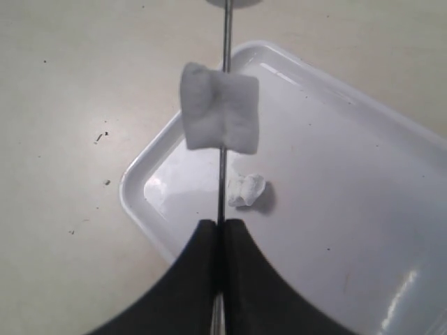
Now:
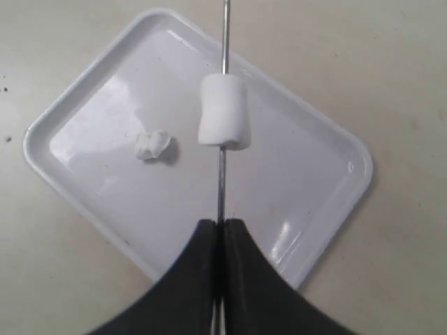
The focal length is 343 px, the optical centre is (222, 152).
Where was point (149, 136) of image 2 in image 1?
[241, 181]
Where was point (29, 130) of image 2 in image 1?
[125, 173]
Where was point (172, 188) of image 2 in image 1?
[268, 241]
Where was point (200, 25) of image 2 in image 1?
[297, 54]
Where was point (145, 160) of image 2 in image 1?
[237, 208]
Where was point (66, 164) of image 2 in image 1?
[158, 209]
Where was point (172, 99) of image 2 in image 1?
[266, 138]
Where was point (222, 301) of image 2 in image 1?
on the gripper
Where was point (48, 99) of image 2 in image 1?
[144, 142]
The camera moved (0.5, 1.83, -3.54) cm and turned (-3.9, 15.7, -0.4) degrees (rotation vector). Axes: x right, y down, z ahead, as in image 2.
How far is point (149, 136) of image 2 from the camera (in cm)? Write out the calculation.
Match in image 1: (241, 181)
Lens distortion: small
With the camera's turn undone = (241, 181) rotated by (3.9, -15.7, 0.4) degrees = (146, 158)
Disparity in y = 158 - 136 = 22 px
Pixels from centre = 158 - 152 = 6 px
Depth = (focal length * move down - pixels from centre * move ahead) / disparity = (343 * 1.83 - 6 * (-3.54)) / 22 = (627.69 - (-21.24)) / 22 = 648.93 / 22 = 29.5 cm
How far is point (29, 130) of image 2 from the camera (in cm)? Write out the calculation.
Match in image 1: (125, 173)
Lens distortion: small
With the camera's turn undone = (125, 173) rotated by (3.9, -15.7, 0.4) degrees = (12, 150)
Disparity in y = 150 - 130 = 20 px
Pixels from centre = 150 - 152 = -2 px
Depth = (focal length * move down - pixels from centre * move ahead) / disparity = (343 * 1.83 - (-2) * (-3.54)) / 20 = (627.69 - 7.08) / 20 = 620.61 / 20 = 31.0 cm
